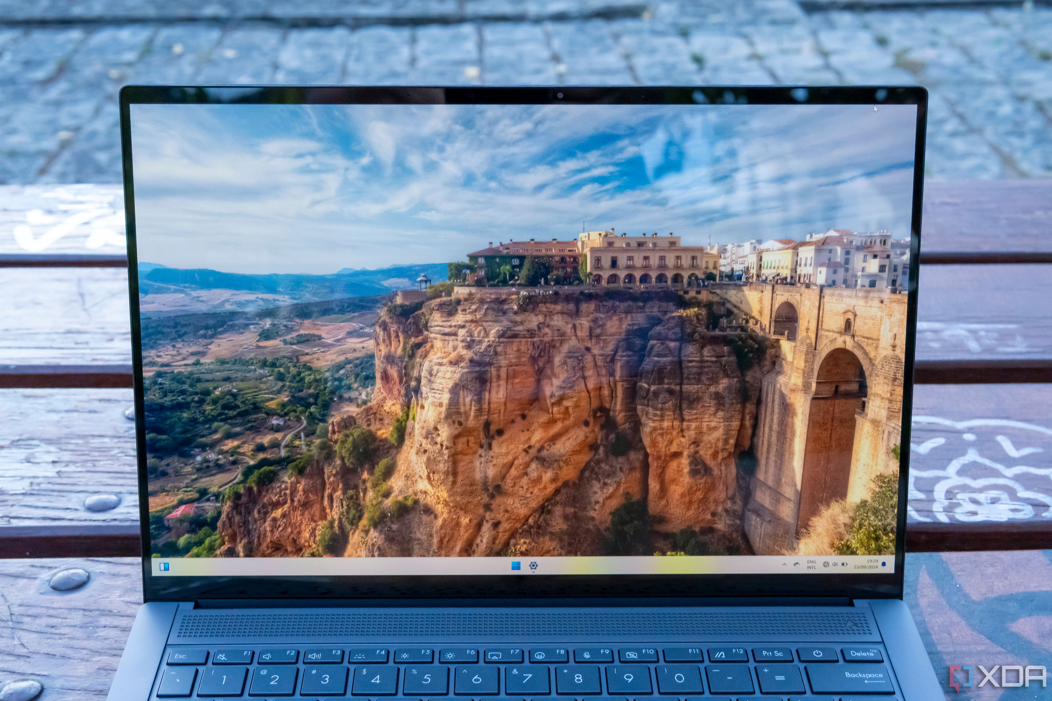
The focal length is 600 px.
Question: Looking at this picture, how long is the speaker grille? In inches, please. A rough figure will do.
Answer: 11 inches.

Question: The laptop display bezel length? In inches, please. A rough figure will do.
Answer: Looks like 12 inches.

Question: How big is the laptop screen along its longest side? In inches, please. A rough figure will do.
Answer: Approximately 12 inches.

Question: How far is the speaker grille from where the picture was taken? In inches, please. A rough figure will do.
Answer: The depth is 9 inches.

